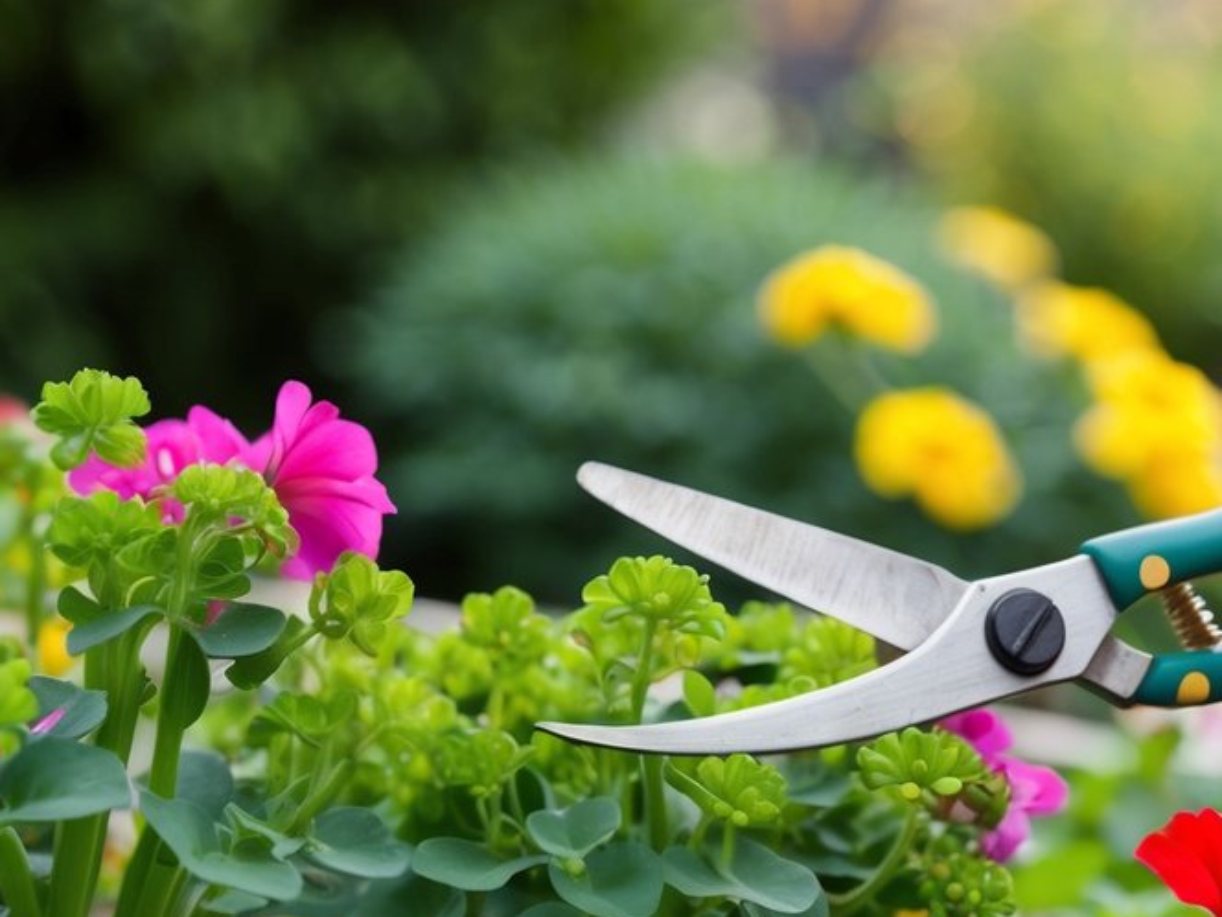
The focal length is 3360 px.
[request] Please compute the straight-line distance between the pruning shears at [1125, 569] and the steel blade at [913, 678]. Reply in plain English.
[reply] That's roughly 49 mm.
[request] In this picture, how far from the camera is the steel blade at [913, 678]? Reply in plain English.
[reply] It's 579 mm away.
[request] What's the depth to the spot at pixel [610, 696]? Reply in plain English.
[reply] Around 598 mm.
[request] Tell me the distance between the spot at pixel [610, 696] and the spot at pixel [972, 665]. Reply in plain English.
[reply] approx 66 mm
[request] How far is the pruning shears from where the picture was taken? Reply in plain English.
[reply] It's about 603 mm away.
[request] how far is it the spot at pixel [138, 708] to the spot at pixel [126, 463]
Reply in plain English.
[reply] Close to 44 mm.
